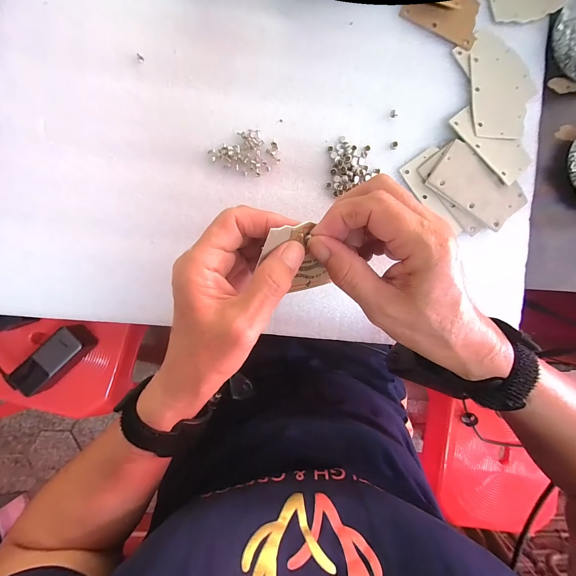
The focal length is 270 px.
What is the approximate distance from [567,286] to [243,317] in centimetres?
34.6

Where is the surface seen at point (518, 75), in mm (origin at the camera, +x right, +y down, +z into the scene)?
(234, -216, 278)

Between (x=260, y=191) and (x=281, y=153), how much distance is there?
0.043m

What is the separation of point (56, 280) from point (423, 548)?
34.7 cm

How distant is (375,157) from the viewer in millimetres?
270

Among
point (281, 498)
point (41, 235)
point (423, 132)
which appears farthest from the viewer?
point (423, 132)

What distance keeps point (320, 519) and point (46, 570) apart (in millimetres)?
193

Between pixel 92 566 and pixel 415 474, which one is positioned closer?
pixel 92 566

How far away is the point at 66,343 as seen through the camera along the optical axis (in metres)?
0.489

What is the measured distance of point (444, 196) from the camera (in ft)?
0.866

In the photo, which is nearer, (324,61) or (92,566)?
(92,566)

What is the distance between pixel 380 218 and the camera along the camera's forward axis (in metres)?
0.151

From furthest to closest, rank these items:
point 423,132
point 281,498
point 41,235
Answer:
1. point 423,132
2. point 41,235
3. point 281,498

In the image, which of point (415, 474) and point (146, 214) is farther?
point (415, 474)

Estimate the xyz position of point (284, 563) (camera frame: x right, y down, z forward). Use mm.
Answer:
(-2, 164, 163)

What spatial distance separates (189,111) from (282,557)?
14.00 inches

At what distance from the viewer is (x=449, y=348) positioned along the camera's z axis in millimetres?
166

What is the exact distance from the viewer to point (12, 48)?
238 millimetres

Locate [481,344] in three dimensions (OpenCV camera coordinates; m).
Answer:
(0.118, 0.034, 0.167)

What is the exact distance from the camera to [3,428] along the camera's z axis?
3.227 ft

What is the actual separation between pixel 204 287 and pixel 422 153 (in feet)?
0.825

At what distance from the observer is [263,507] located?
0.628 ft

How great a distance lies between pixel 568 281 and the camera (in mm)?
289
